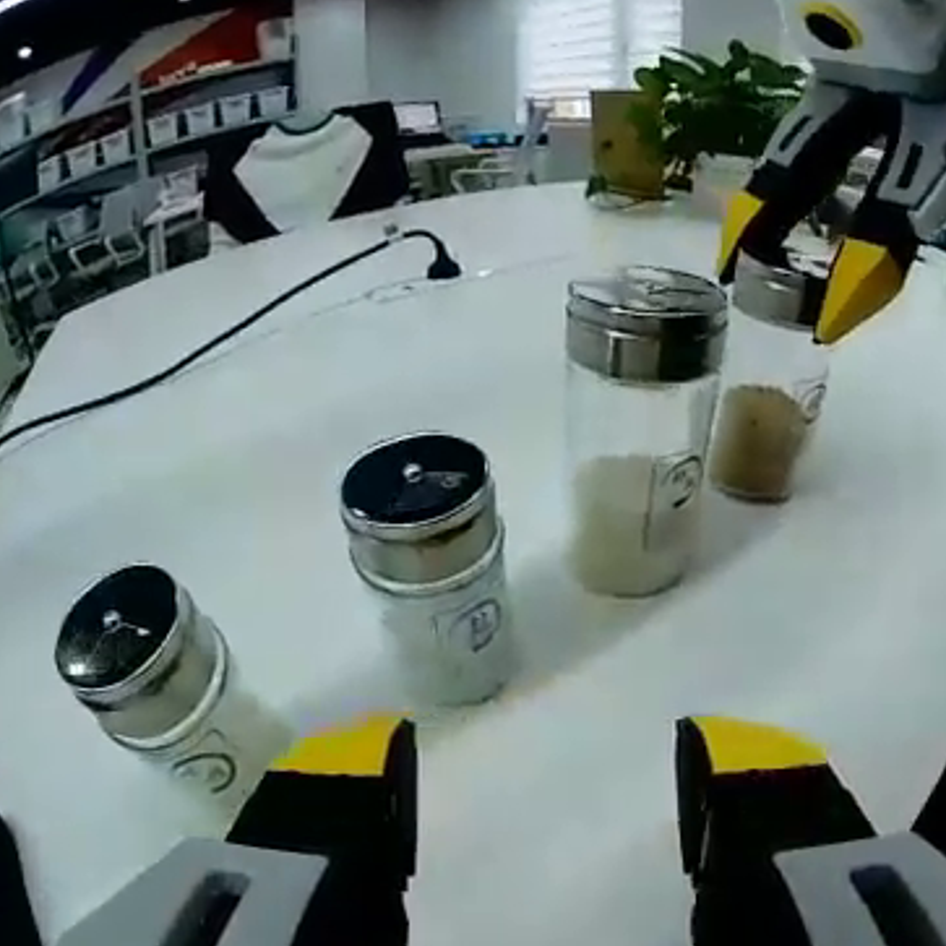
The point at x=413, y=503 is 3 in above the table.
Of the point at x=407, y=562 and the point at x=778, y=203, the point at x=407, y=562 is lower.
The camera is 7 in above the table.
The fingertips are 2 in off the table.
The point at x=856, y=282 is 5 in above the table.
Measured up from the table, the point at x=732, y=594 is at 0 in.
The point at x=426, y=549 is 3 in above the table.
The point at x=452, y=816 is 0 in above the table.
